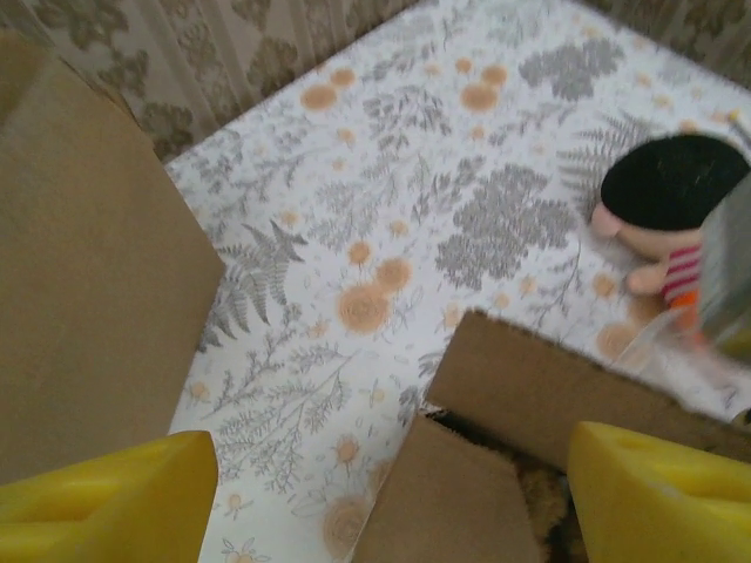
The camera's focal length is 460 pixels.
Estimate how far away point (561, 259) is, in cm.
41.8
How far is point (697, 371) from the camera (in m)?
0.37
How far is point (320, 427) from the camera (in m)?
0.36
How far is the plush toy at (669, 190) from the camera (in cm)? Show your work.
Actual size: about 13.2 cm
Endpoints: (629, 289), (693, 134)
Size in pixels = sqrt((693 - 629)^2 + (289 - 134)^2) = 168 px
Depth = focal length * actual size / size in pixels = 460 * 13.2 / 168 = 36.1 cm
